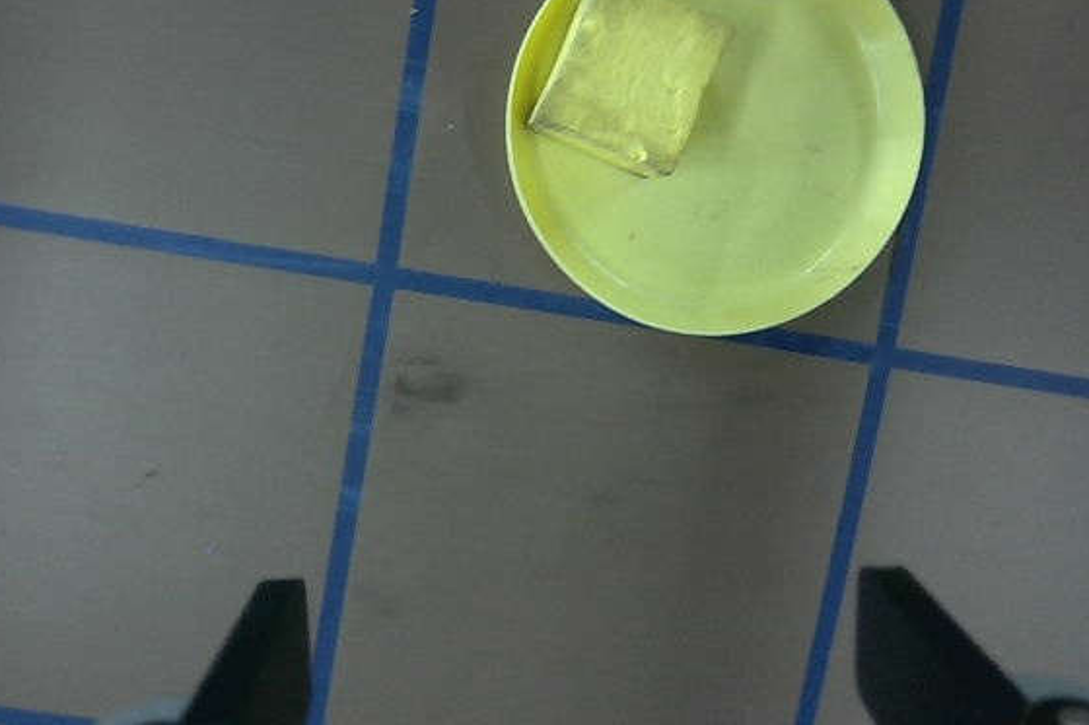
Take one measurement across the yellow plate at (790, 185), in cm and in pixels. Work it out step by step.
Physical span: about 18.4 cm
Edge pixels: (508, 122), (922, 122)
Apparent span = 922 - 508 = 414 px
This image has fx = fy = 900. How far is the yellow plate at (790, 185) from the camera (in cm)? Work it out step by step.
Distance = focal length * physical span / apparent span = 900 * 18.4 / 414 = 40.0 cm
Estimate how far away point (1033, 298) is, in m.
0.426
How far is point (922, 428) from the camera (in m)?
0.431
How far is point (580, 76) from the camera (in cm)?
40.0
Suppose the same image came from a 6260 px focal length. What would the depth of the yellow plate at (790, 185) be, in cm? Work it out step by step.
Distance = focal length * physical span / apparent span = 6260 * 18.4 / 414 = 278.2 cm
